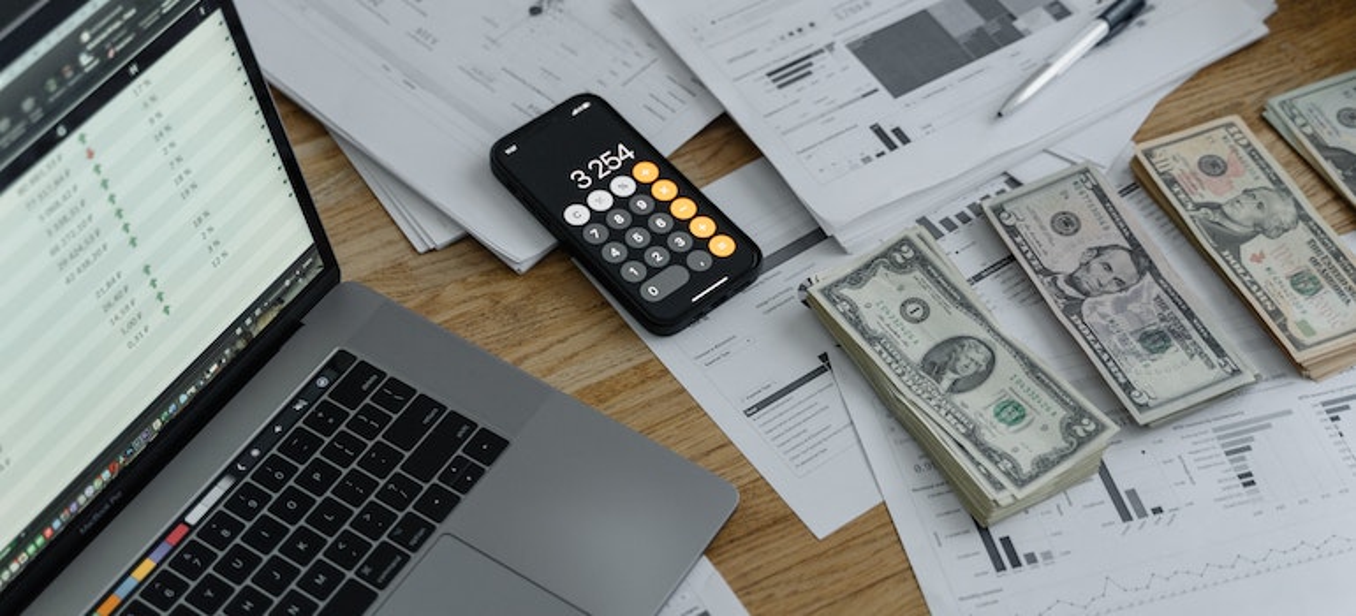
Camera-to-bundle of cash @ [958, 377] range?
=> 107.6 cm
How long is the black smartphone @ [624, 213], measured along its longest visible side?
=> 13.7 cm
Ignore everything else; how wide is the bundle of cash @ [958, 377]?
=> 6.6 cm
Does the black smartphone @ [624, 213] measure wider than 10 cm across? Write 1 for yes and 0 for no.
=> 0
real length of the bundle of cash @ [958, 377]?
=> 15.3 cm
